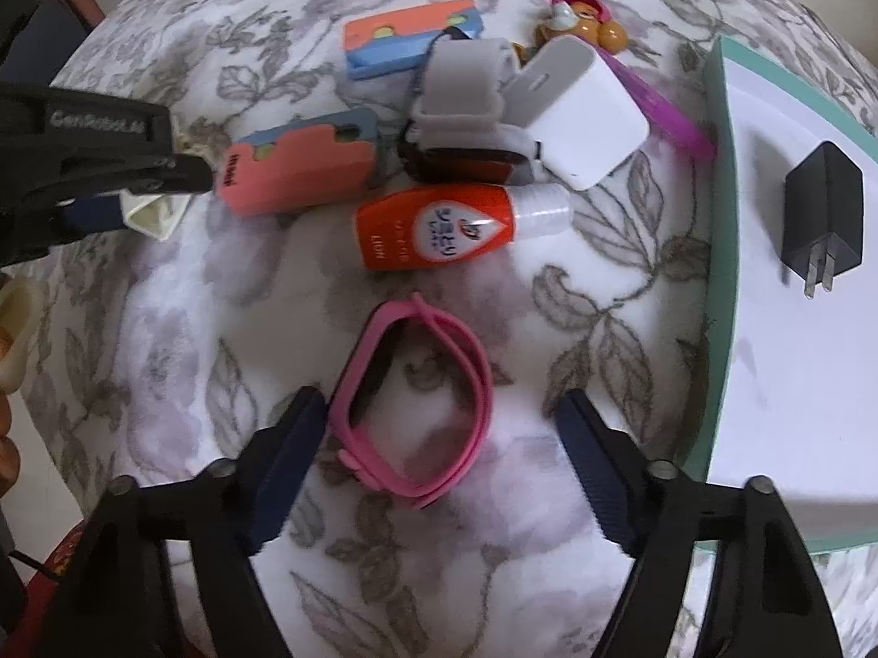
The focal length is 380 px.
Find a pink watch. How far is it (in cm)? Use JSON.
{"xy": [367, 366], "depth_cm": 11.8}
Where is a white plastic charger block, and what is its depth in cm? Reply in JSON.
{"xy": [567, 97], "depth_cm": 9.8}
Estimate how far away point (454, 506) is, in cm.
11.2
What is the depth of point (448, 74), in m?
0.089
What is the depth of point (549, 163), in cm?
11.9
